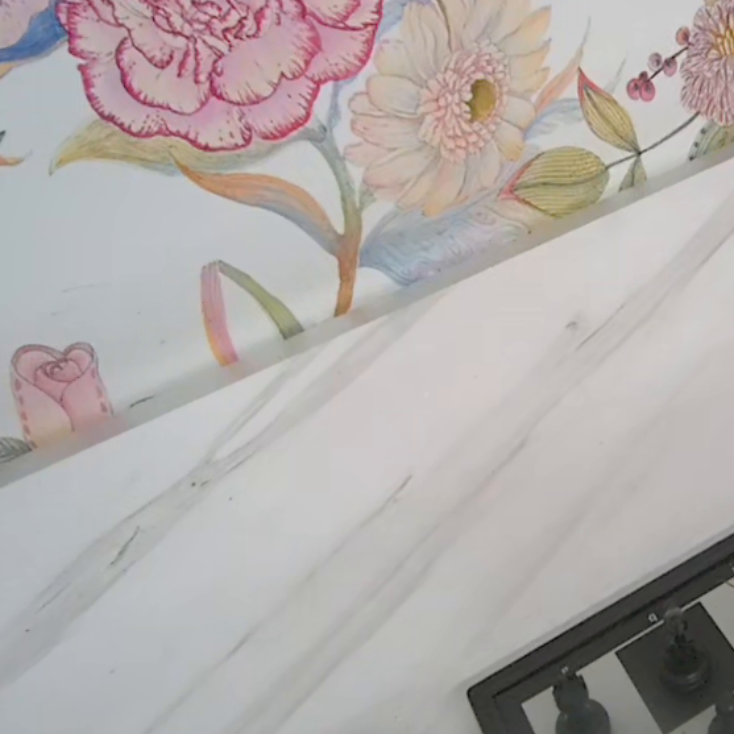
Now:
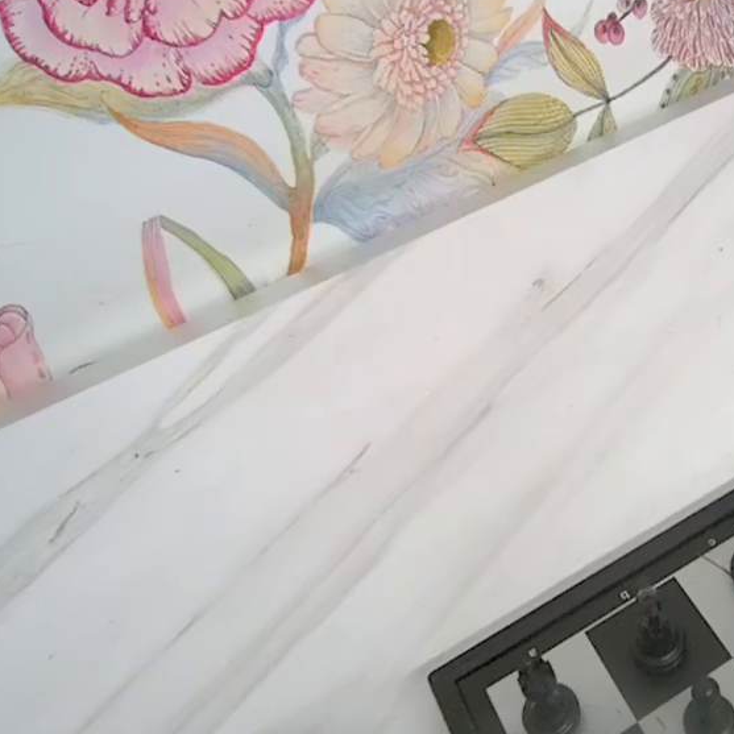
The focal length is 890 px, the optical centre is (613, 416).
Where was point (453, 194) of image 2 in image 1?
[491, 241]
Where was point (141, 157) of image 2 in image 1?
[204, 206]
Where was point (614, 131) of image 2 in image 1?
[644, 181]
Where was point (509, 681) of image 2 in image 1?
[544, 696]
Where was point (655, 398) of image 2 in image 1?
[682, 434]
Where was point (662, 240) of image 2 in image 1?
[689, 285]
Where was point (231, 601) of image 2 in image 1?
[280, 621]
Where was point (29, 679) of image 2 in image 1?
[92, 691]
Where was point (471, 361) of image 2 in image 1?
[507, 398]
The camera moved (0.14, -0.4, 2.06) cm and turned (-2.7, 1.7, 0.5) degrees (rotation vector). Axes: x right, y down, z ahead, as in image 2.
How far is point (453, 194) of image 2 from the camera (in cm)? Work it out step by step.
Match in image 1: (491, 241)
Lens distortion: small, but non-square pixels can throw off triangulation
Estimated depth ~ 54.4 cm
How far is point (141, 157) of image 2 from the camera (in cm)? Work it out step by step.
Match in image 1: (204, 206)
Lens distortion: small, but non-square pixels can throw off triangulation
Estimated depth ~ 45.1 cm
